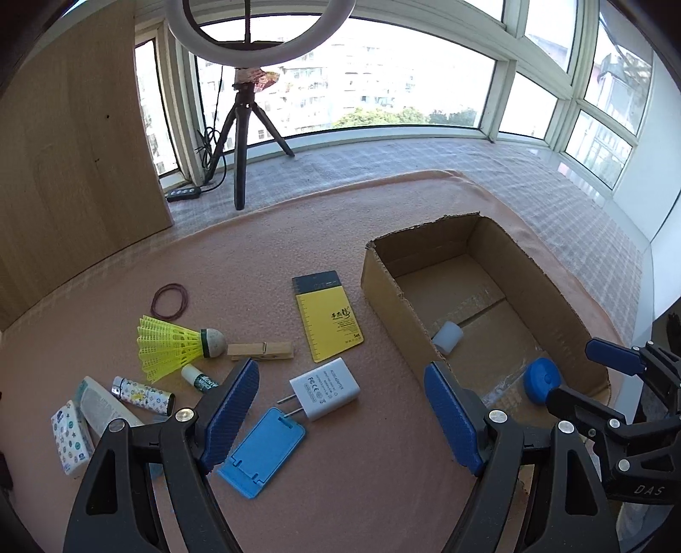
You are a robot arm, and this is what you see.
Of the pink blanket at pixel [297, 238] and pixel [497, 257], which lies nearer to the camera?
pixel [497, 257]
Depth reading at pixel [315, 326] (inches)? Digits only.
9.7
From where this photo was taken, how far away is the cardboard box at pixel [383, 297] (inches)? Digits only.
8.8
need distance the pink blanket at pixel [297, 238] to the cardboard box at pixel [383, 297]
Answer in inches. Digits only.
6.0
Who is nearer to the camera, the blue stand at pixel [261, 453] or pixel [170, 139]?
blue stand at pixel [261, 453]
How far from the camera would you say pixel [200, 225] is (inches)? Digits only.
13.3
